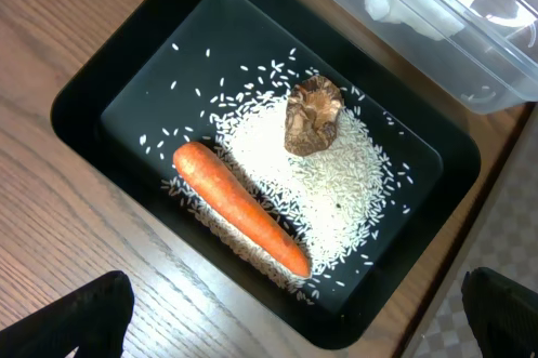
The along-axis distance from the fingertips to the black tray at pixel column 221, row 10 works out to 0.25 m.
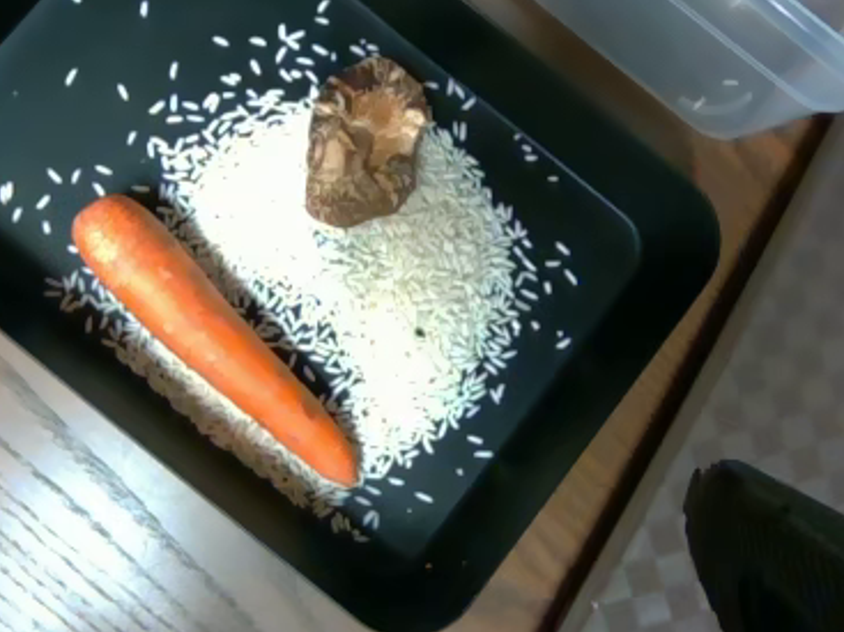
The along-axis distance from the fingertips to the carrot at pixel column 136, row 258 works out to 0.15 m.
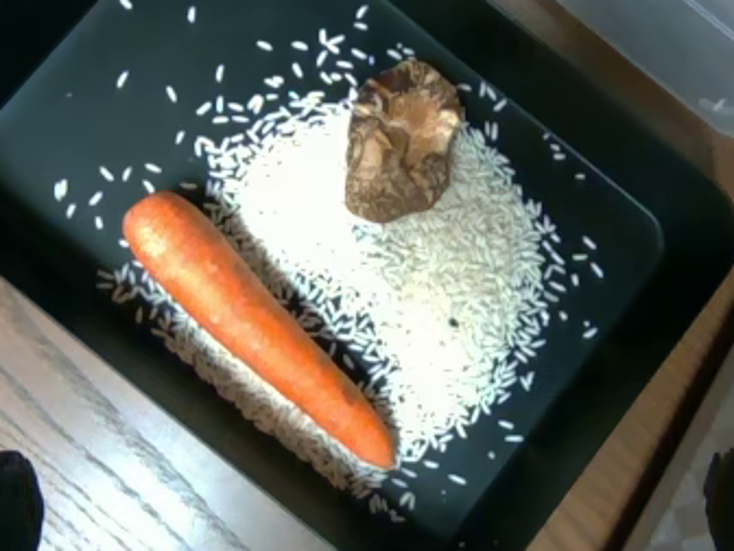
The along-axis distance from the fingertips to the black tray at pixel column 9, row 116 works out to 0.20 m.
